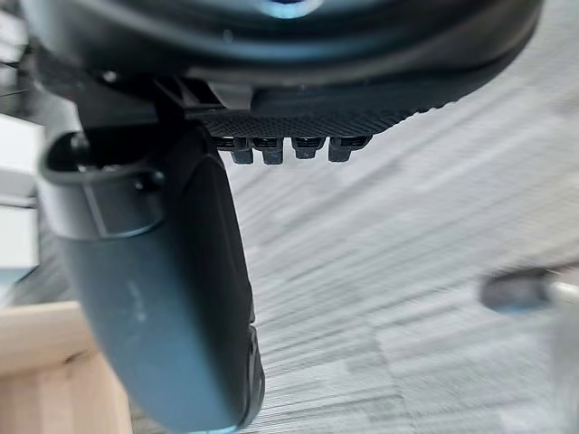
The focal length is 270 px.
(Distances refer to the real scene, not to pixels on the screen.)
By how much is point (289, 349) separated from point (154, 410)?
717 millimetres

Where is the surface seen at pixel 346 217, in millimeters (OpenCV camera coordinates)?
(127, -8, 658)

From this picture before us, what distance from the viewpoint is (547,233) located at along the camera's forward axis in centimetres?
45.8

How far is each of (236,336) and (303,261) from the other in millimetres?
658

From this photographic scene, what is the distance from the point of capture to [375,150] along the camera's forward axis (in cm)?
63.3

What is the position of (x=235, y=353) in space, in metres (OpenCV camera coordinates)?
(-0.014, 0.032, 0.065)

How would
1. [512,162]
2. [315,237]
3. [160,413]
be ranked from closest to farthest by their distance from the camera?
1. [160,413]
2. [512,162]
3. [315,237]

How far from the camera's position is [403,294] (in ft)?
1.894

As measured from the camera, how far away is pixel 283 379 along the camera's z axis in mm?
723

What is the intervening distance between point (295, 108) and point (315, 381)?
2.441 feet

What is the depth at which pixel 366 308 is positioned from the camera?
617 millimetres

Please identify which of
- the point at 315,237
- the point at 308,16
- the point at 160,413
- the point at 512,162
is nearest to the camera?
the point at 308,16

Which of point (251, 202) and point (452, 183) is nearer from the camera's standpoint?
point (452, 183)

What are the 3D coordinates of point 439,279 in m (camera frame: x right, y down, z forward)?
(0.288, 0.118, 0.544)

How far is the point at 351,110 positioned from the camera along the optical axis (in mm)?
61

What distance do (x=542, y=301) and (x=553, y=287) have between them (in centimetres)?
2.8

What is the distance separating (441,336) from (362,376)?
0.197 meters

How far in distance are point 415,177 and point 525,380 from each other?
0.406m

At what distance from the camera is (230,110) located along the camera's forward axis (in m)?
0.062

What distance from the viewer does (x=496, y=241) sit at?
49.8 cm

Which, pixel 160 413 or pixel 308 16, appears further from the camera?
pixel 160 413

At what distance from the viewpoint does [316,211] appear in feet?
2.318

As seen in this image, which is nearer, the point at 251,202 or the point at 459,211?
the point at 459,211
